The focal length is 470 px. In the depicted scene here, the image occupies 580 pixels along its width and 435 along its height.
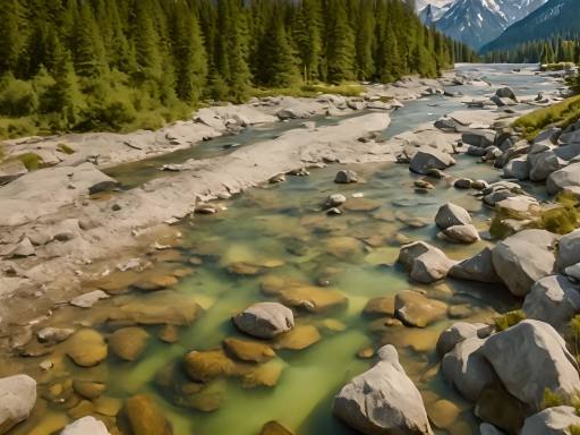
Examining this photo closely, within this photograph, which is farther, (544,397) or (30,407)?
(30,407)

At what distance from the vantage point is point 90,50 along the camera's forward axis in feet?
143

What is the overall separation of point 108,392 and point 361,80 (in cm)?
7355

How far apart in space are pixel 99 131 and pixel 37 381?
28.9m

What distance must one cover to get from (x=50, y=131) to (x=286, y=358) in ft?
105

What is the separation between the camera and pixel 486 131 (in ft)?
99.2

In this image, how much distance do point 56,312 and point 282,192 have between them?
38.1 ft

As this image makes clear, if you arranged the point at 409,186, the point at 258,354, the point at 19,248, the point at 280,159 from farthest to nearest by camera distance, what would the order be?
the point at 280,159 → the point at 409,186 → the point at 19,248 → the point at 258,354

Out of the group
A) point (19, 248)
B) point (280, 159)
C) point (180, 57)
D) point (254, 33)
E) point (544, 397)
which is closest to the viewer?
point (544, 397)

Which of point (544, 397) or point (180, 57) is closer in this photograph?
point (544, 397)

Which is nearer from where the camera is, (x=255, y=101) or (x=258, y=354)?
(x=258, y=354)

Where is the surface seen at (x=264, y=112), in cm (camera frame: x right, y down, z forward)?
(-255, -1069, 4803)

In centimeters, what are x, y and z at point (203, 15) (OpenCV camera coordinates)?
(-1310, -3077, 7216)

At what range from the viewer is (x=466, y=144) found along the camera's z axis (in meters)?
29.5

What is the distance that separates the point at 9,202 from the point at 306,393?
1587 cm

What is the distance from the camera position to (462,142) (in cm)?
2968

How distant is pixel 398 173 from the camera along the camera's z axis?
23.8 m

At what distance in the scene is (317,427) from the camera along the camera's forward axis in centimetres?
740

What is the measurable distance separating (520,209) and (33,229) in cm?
1611

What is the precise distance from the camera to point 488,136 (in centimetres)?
2911

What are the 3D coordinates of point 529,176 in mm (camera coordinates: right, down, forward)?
(10617, -1833, 20199)

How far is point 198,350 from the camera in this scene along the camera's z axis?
31.7ft

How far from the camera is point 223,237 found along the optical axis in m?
16.1
